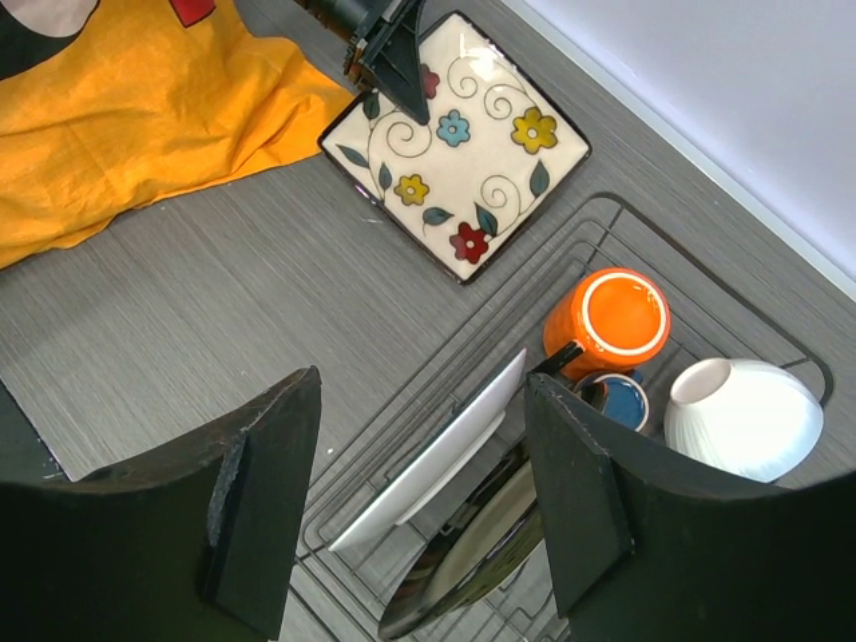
Ignore everything else; how wide is the orange mug?
Answer:
Around 4.3 inches.
Which of these is closer to the viewer: the orange mug or the square cream plate at x=462, y=179?
Answer:
The orange mug.
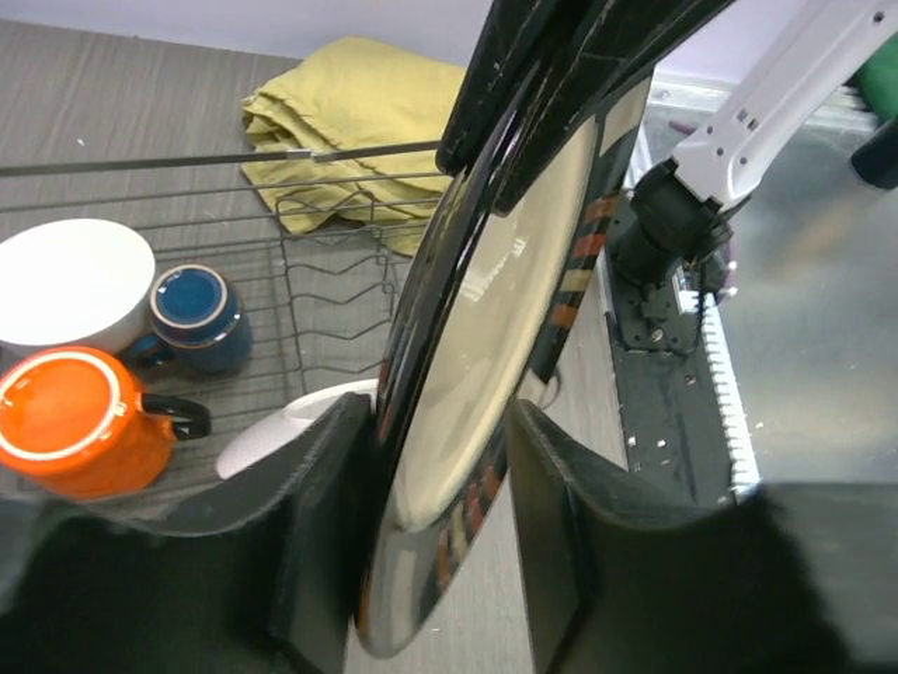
Ignore everything else; how wide is the small blue cup?
Answer:
Around 2.9 inches.
Which of these is closer to the viewer: the white bowl at x=76, y=277 or the orange mug?
Answer:
The orange mug.
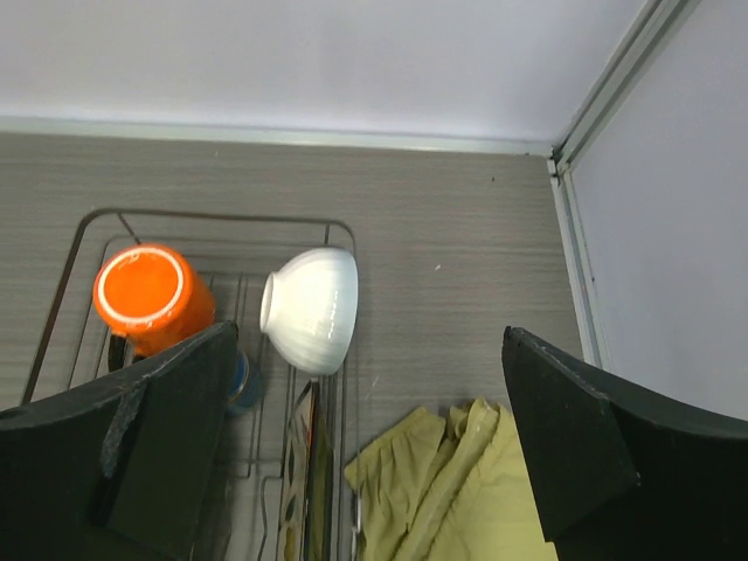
Ignore everything else; how wide is the white bowl?
Answer:
Around 3.4 inches.
